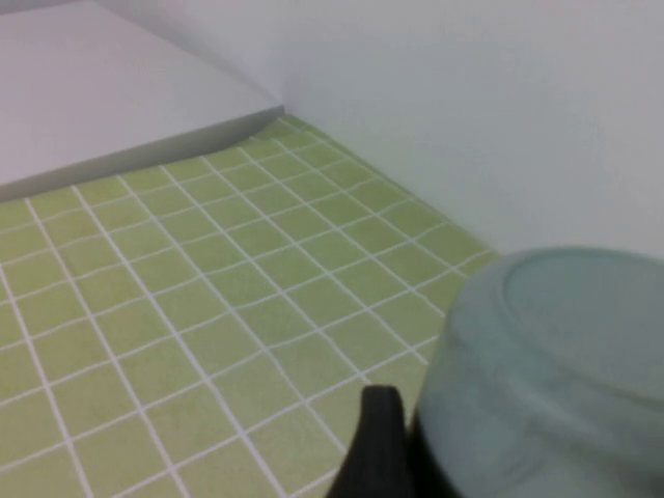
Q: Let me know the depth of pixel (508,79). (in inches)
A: approximately 18.5 in
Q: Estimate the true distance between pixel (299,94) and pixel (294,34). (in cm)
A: approximately 6.7 cm
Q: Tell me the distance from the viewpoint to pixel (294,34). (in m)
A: approximately 0.676 m
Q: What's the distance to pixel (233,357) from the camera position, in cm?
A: approximately 43.2 cm
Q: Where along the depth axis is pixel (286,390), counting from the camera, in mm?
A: approximately 408 mm
